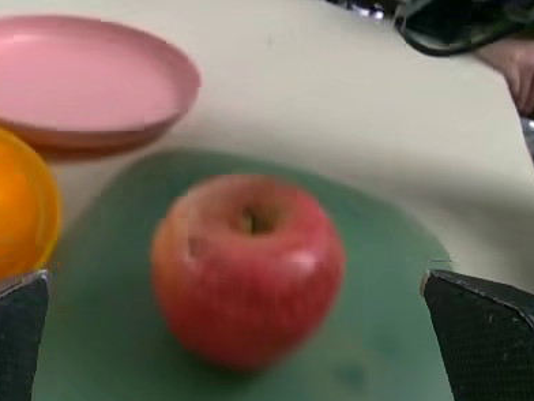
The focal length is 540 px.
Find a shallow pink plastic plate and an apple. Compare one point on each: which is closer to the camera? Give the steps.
Shallow pink plastic plate: pixel (76, 82), depth ≈ 41.5 cm
Apple: pixel (247, 247), depth ≈ 19.4 cm
Comparison: 19.4 < 41.5
Answer: apple
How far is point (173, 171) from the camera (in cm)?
34.5
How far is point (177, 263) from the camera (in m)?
0.199
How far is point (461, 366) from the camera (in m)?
0.088
